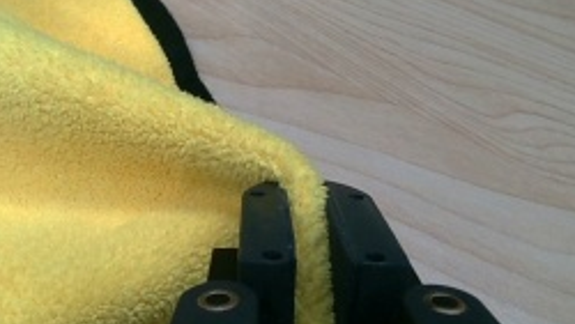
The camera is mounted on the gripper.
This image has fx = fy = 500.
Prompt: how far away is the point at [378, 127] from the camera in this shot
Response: 0.166 meters

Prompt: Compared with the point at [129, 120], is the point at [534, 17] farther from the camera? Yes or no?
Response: yes

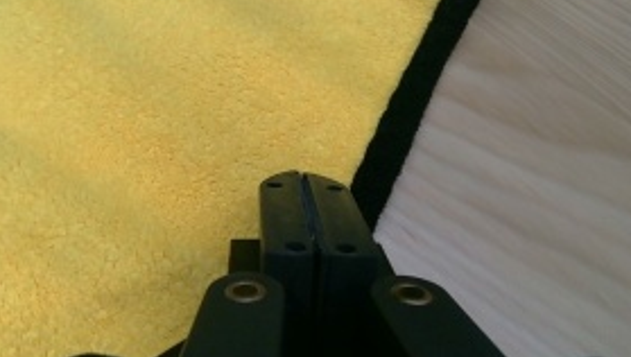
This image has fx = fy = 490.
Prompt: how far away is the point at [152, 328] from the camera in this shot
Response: 0.100 meters

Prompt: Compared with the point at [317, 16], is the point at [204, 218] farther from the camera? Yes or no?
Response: no

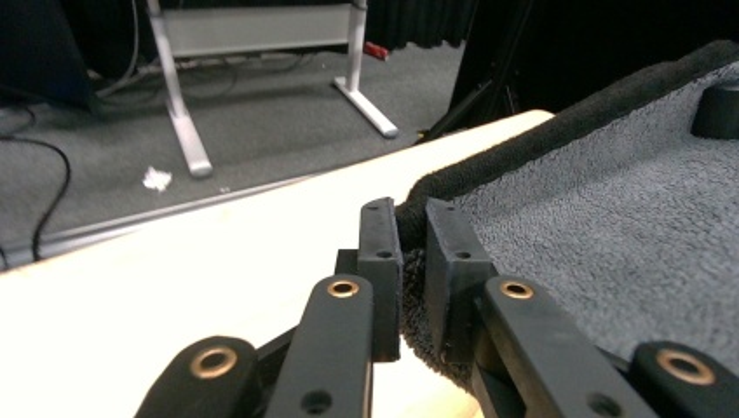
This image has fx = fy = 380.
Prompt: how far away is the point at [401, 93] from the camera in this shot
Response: 1.883 meters

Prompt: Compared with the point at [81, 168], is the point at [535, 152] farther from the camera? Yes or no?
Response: no

